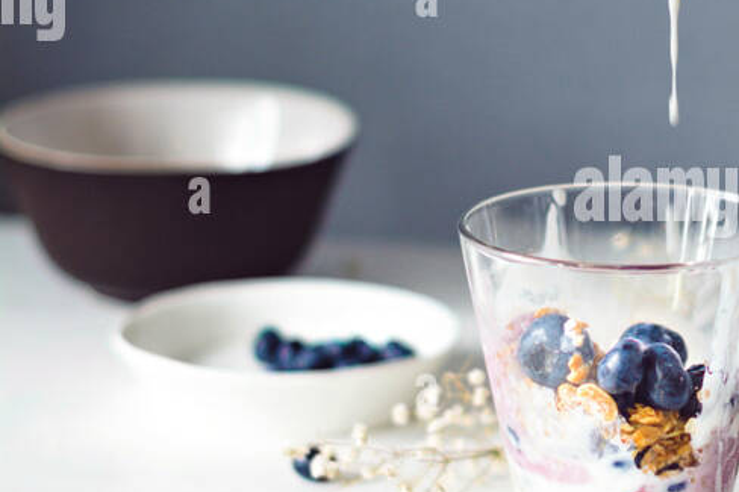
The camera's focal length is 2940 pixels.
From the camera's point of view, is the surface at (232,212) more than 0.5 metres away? Yes.
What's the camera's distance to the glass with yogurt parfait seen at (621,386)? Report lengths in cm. 73.2 centimetres.
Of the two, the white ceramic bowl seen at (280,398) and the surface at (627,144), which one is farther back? The surface at (627,144).
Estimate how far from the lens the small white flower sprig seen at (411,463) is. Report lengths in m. 0.877 metres.
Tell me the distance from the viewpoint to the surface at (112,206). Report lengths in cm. 98.9 centimetres.
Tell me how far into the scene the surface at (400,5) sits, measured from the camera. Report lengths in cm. 115.6 centimetres.
